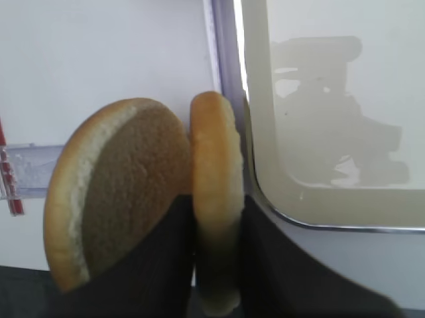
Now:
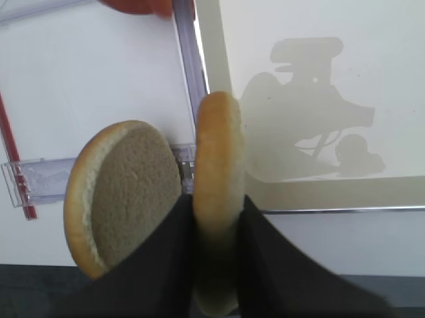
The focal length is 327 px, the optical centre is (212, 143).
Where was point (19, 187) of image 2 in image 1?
[4, 176]
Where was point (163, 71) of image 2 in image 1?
[183, 40]
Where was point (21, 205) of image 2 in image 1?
[5, 198]
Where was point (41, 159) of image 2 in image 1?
[31, 144]
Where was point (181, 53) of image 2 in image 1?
[209, 18]
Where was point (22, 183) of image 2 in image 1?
[7, 172]
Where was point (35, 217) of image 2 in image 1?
[21, 212]
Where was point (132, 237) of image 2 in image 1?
hidden
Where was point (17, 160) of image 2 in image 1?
[3, 144]
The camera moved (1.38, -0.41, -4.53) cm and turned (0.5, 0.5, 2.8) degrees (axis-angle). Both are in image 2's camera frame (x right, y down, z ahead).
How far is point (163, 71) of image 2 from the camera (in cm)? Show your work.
In image 1: (183, 40)
Lens distortion: small
Without the rotation = (183, 40) rotated by (-0.5, -0.5, -2.8) degrees = (175, 45)
Shift in y = 45 - 71 = -26 px
Pixels from centre = 45 - 143 = -98 px
Depth = (focal length * move down - pixels from centre * move ahead) / shift = (327 * (-0.41) - (-98) * (-4.53)) / (-26) = (-134.07 - 443.94) / (-26) = -578.01 / (-26) = 22.2 cm
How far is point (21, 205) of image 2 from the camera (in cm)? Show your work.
In image 1: (5, 198)
Lens distortion: small
Without the rotation = (5, 198) rotated by (-0.5, -0.5, -2.8) degrees = (4, 211)
Shift in x = 4 - 21 = -17 px
Pixels from centre = 4 - 212 = -208 px
Depth = (focal length * move right - pixels from centre * move ahead) / shift = (327 * 1.38 - (-208) * (-4.53)) / (-17) = (451.26 - 942.24) / (-17) = -490.98 / (-17) = 28.9 cm
